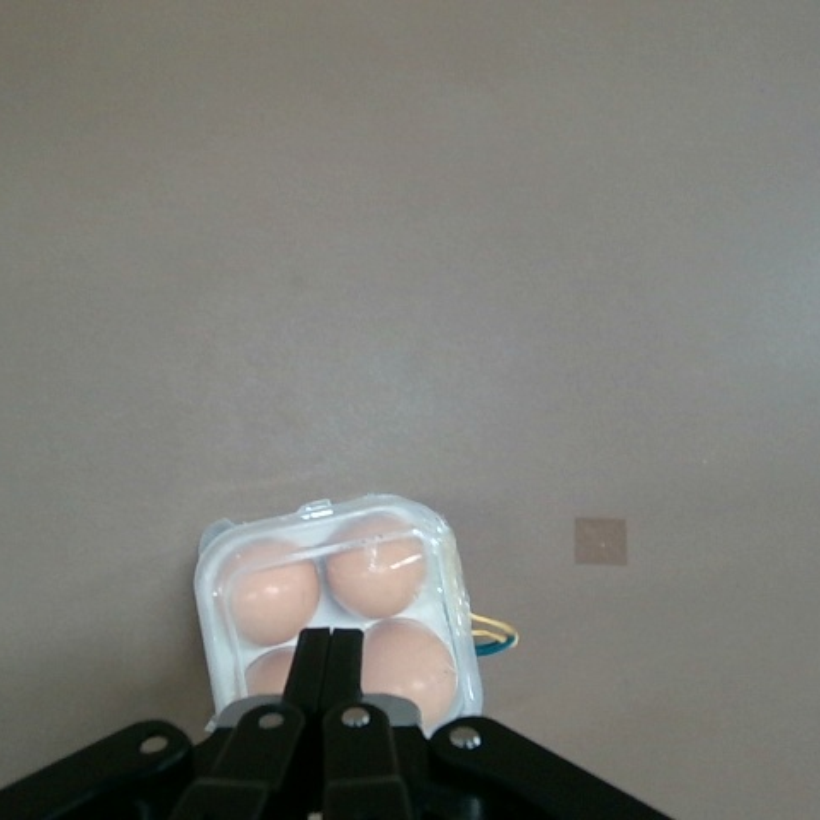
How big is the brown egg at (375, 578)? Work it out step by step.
Physical size ≈ 3.9 cm
Edges: (375, 516), (375, 617)
Size in the image = 617 − 516 = 101 px
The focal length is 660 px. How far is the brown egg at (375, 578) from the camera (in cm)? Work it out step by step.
Depth = focal length × physical size / size in the image = 660 × 3.9 / 101 = 25.5 cm
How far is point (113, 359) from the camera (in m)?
0.30
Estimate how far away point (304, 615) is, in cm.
25.7
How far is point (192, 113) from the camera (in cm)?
32.5
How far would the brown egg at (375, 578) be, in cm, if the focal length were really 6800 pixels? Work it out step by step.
Depth = focal length × physical size / size in the image = 6800 × 3.9 / 101 = 262.6 cm
